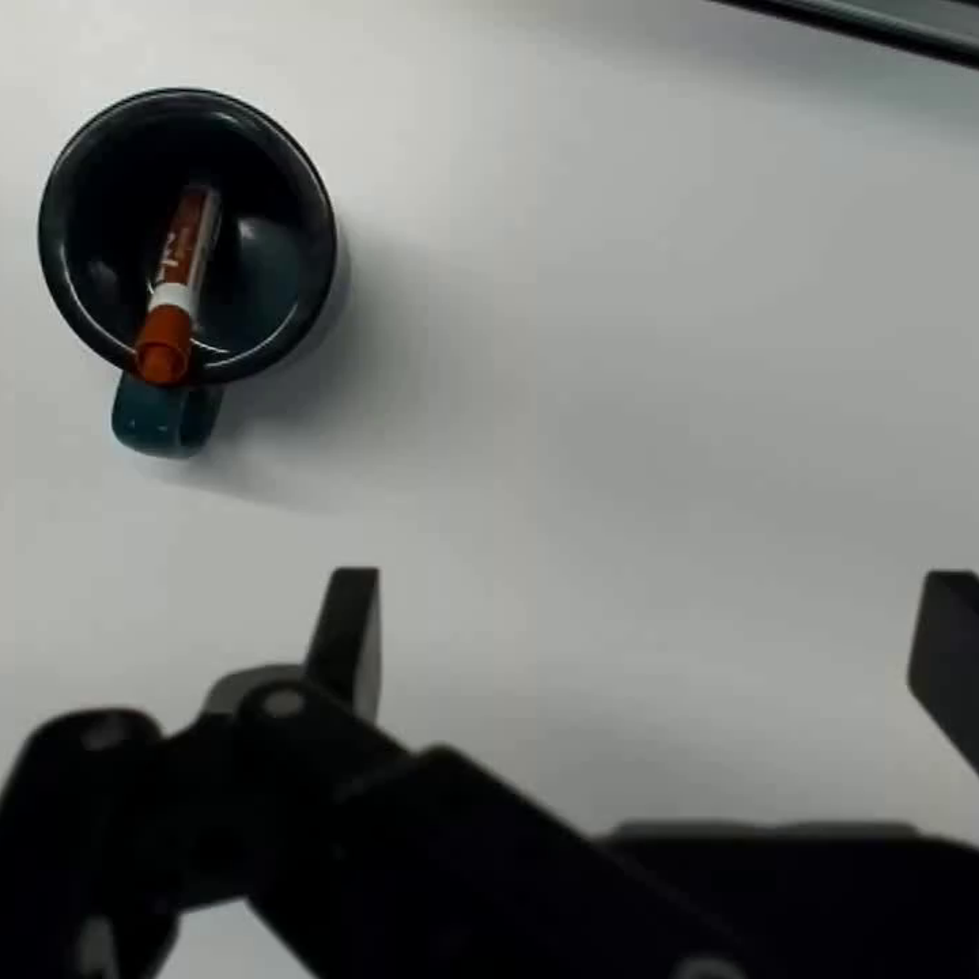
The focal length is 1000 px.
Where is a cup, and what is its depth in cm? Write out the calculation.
Location: (174, 138)
Opposite edges: (123, 101), (250, 375)
Size in the image = √((250 - 123)² + (375 - 101)²) = 302 px
Physical size ≈ 10.3 cm
Depth = focal length · physical size / size in the image = 1000 · 10.3 / 302 = 34.1 cm
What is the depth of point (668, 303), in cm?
44.3
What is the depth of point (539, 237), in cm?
43.9
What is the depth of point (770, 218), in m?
0.439
